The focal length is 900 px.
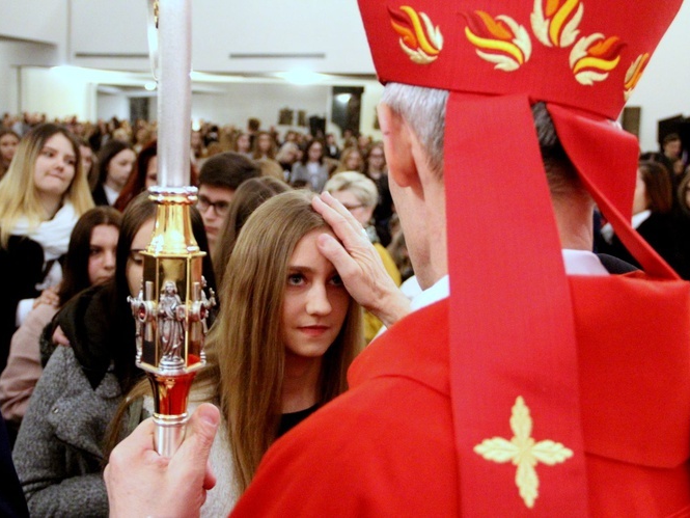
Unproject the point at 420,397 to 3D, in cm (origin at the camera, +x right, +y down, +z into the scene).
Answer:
(9, 16, 102)

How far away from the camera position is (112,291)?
277 centimetres

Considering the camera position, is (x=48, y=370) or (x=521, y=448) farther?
(x=48, y=370)

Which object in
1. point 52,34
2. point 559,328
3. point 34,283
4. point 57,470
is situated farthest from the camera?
point 52,34

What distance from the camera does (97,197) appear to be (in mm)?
5883

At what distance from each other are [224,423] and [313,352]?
25 centimetres

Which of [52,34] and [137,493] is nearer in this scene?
[137,493]

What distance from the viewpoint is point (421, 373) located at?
3.41ft

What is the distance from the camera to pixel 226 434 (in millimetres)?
1972

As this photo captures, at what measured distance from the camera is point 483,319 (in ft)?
3.34

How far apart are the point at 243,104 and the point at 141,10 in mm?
2840

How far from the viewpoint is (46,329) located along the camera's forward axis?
9.73ft

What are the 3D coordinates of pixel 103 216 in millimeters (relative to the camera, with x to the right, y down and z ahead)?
(-918, -162, 3438)

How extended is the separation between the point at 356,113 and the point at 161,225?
15.4 metres

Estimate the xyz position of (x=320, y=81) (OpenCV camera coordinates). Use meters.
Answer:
(-0.46, -3.28, 16.74)

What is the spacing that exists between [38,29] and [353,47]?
6.01m

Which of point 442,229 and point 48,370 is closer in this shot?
point 442,229

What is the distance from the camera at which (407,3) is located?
1.14 meters

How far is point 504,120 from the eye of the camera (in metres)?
1.06

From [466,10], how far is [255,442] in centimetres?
115

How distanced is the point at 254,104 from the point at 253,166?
14380 mm

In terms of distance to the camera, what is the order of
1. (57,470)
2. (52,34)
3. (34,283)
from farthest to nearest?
(52,34) → (34,283) → (57,470)

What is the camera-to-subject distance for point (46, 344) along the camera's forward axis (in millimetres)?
2966
